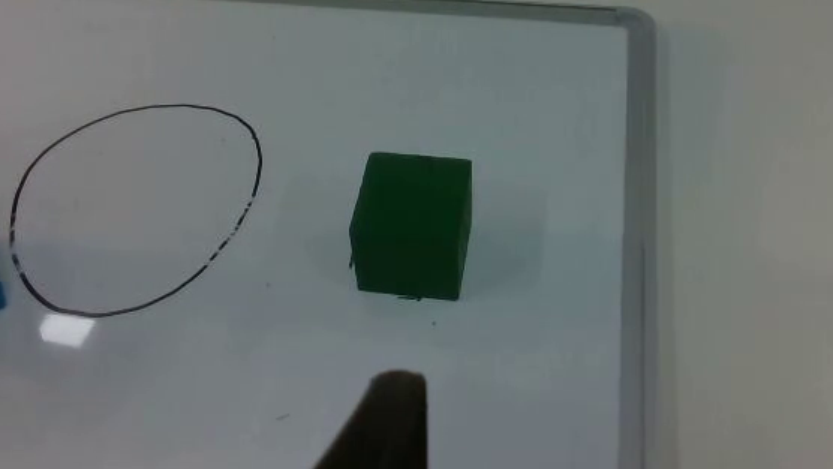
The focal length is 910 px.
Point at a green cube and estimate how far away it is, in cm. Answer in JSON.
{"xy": [412, 210], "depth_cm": 39.9}
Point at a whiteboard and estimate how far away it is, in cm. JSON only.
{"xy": [186, 408], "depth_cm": 39.6}
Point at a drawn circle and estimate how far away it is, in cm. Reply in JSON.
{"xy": [149, 177], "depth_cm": 48.8}
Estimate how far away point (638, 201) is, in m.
0.466
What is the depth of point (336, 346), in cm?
41.4
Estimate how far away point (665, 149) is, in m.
0.491
